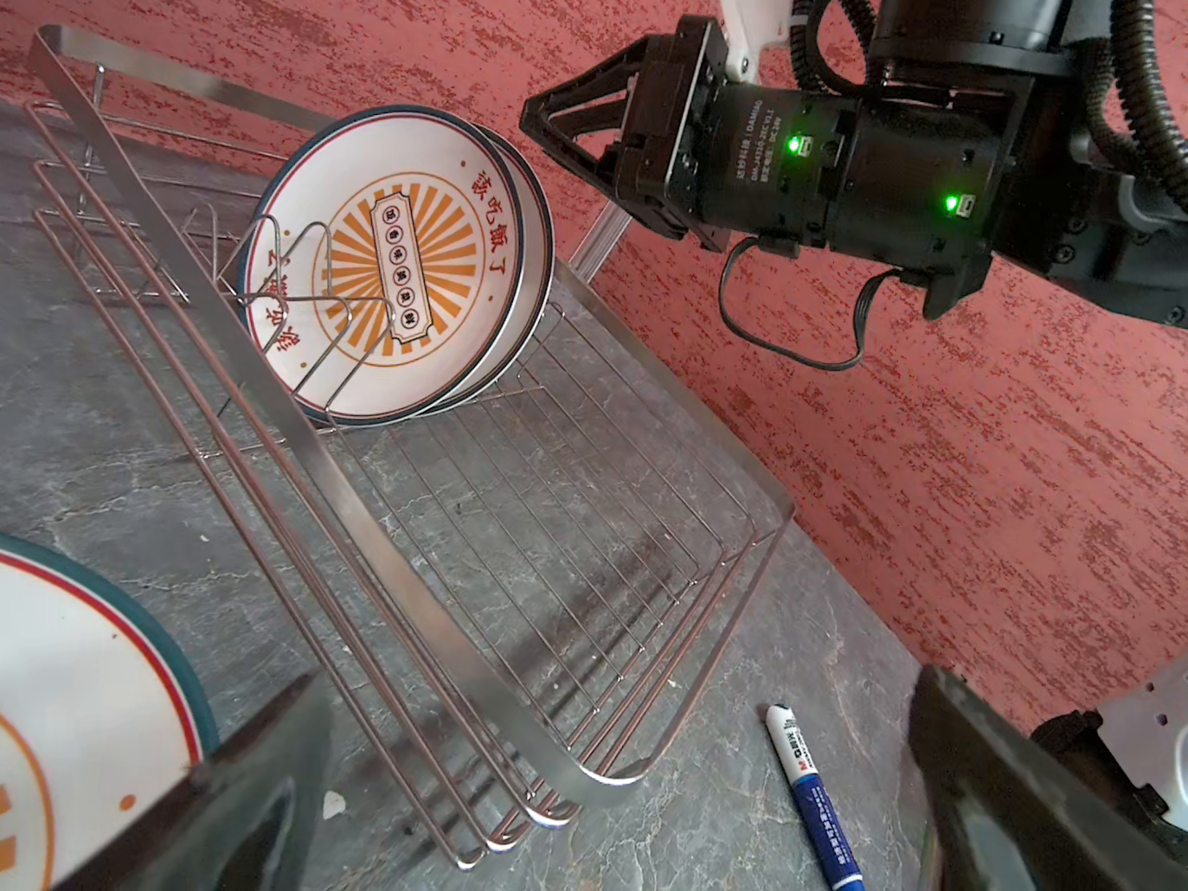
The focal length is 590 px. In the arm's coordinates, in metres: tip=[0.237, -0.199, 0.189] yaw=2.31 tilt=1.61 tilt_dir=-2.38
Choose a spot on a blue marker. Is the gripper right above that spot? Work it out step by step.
Blue marker: pixel (814, 802)
Where the gripper would land: below the image
Error right in the image ~ 0.269 m
Error up in the image ~ 0.161 m
Image right, in the arm's axes = (cos(yaw), sin(yaw)) = (cos(2.31), sin(2.31)) = (-0.674, 0.739)
Image up, in the arm's axes = (-sin(yaw), cos(yaw)) = (-0.739, -0.674)
Move = error right * image right + error up * image up = 0.269 * (-0.674, 0.739) + 0.161 * (-0.739, -0.674) = (-0.300, 0.090) m
Goal = tip + move = (0.237, -0.199) + (-0.300, 0.090) = (-0.063, -0.109) m
Distance to move = sqrt((-0.300)**2 + 0.090**2) = 0.313 m
Lined up (within 0.02 m)? 0.313 >= 0.02, so no
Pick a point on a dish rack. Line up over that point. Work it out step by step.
Dish rack: pixel (515, 554)
Where the gripper would land: below the image
Error right in the image ~ 0.047 m
Error up in the image ~ 0.236 m
Image right, in the arm's axes = (cos(yaw), sin(yaw)) = (cos(2.31), sin(2.31)) = (-0.674, 0.739)
Image up, in the arm's axes = (-sin(yaw), cos(yaw)) = (-0.739, -0.674)
Move = error right * image right + error up * image up = 0.047 * (-0.674, 0.739) + 0.236 * (-0.739, -0.674) = (-0.206, -0.124) m
Goal = tip + move = (0.237, -0.199) + (-0.206, -0.124) = (0.031, -0.323) m
Distance to move = sqrt((-0.206)**2 + (-0.124)**2) = 0.240 m
Lined up before moving (within 0.02 m)? 0.240 >= 0.02, so no
